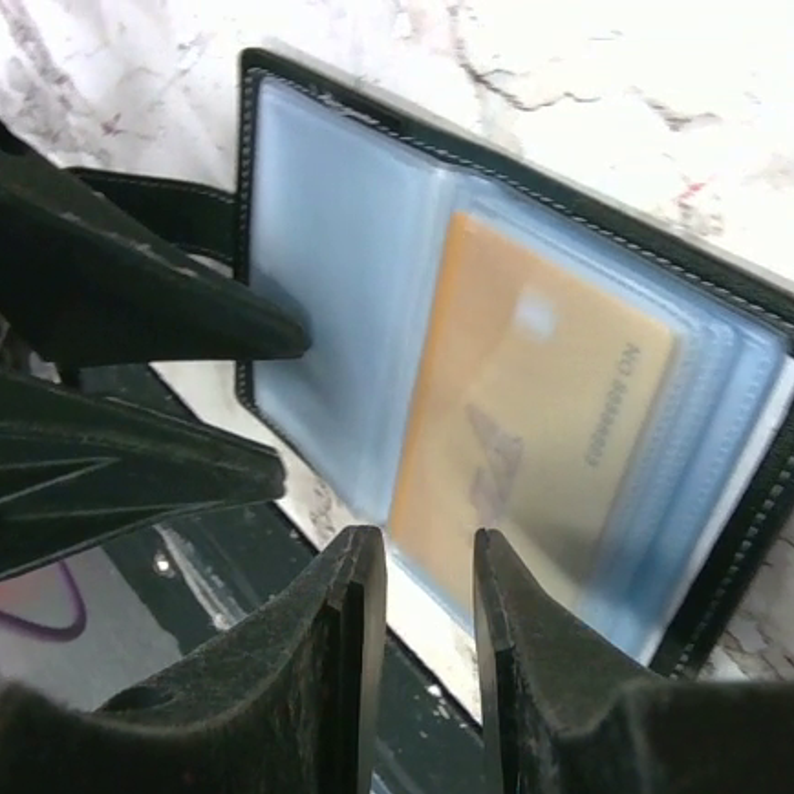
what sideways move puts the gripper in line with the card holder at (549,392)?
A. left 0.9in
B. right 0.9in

B

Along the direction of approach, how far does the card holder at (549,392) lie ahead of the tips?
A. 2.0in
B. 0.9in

B

